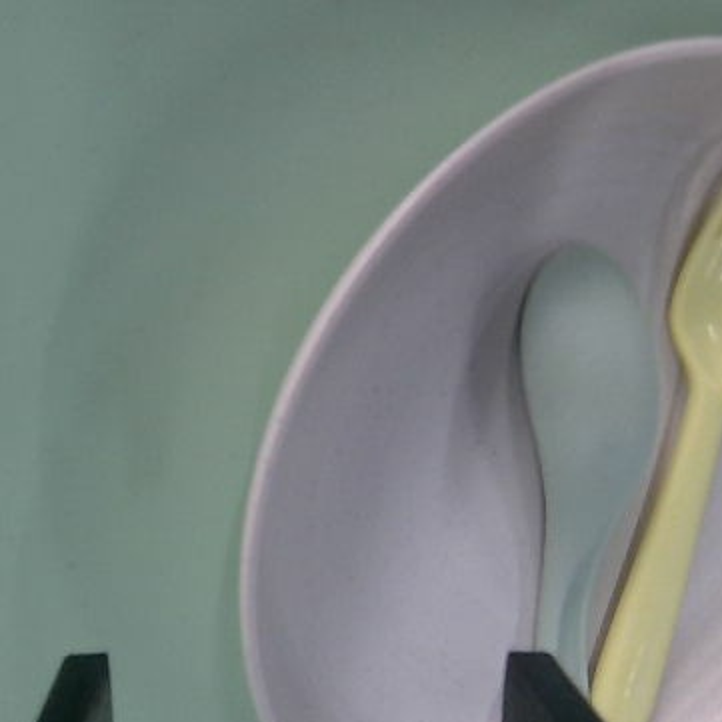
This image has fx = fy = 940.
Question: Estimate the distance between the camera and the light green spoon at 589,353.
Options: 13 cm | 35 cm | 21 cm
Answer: 21 cm

